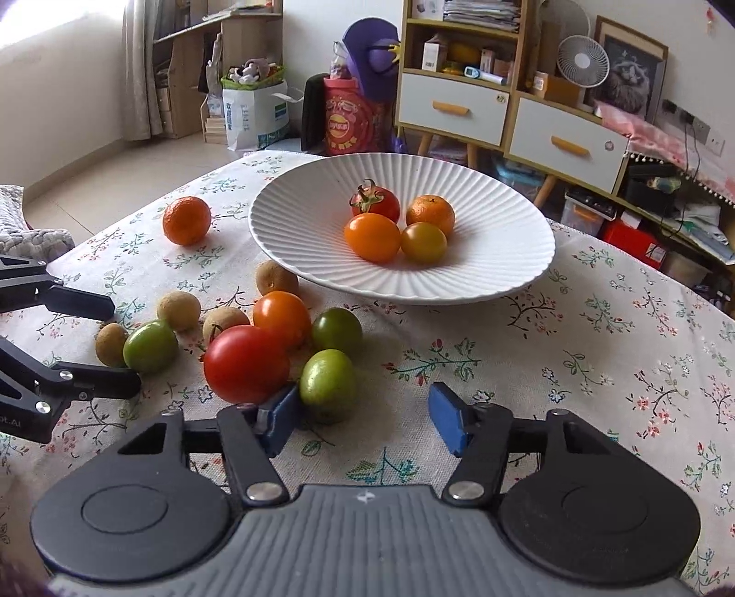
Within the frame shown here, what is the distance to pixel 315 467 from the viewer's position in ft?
0.447

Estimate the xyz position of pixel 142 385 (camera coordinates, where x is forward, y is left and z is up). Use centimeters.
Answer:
(15.9, 12.4, -4.1)

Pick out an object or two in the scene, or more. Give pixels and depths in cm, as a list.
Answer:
- dark green tomato [336,329]: 16.7 cm
- red tomato [245,362]: 14.0 cm
- light green fruit [329,384]: 14.0 cm
- white plate [505,258]: 20.6 cm
- orange tomato [280,318]: 16.8 cm

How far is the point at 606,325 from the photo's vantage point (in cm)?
20.8

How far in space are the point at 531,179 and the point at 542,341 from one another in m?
1.014

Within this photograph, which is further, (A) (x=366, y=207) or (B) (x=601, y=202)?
(B) (x=601, y=202)

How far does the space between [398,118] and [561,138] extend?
0.544 m

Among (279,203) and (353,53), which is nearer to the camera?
(279,203)

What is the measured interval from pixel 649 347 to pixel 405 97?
1.078 m

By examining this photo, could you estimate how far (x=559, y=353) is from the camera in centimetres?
18.7

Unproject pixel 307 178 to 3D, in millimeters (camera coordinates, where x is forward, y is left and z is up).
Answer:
(262, 47, 109)

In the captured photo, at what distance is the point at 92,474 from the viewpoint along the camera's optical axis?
0.047 m

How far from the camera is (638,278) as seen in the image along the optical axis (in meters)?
0.251

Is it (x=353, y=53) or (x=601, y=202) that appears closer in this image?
(x=601, y=202)

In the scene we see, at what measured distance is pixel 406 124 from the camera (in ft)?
3.399

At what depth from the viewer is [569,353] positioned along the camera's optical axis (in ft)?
0.617

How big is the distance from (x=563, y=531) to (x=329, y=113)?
1.424 m

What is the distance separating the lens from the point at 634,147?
2.215ft
